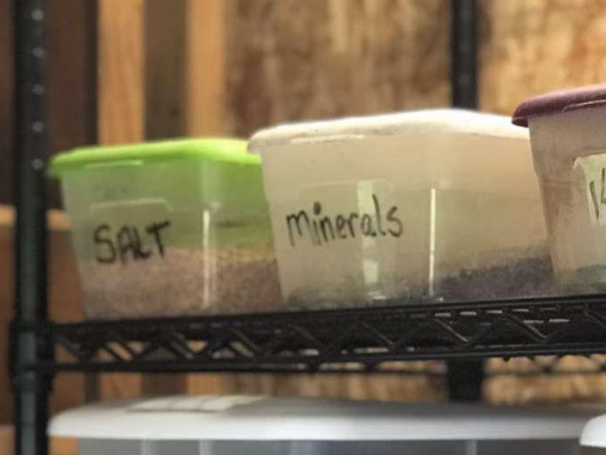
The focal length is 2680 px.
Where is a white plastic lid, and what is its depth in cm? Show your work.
Position in the image: (311, 420)
Edge pixels: (53, 420), (584, 423)
Apparent size = sqrt((584 - 53)**2 + (423 - 420)**2) = 531 px
Actual size ~ 38.2 cm
Distance = focal length * actual size / apparent size = 2680 * 38.2 / 531 = 192.8 cm
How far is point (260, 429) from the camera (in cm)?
187.0
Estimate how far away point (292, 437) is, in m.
1.86
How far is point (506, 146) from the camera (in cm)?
187.1
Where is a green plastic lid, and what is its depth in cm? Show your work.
Position in the image: (155, 155)
Edge pixels: (49, 163), (258, 158)
Apparent size = sqrt((258 - 49)**2 + (163 - 158)**2) = 209 px
Actual size ~ 15.4 cm
Distance = focal length * actual size / apparent size = 2680 * 15.4 / 209 = 197.5 cm
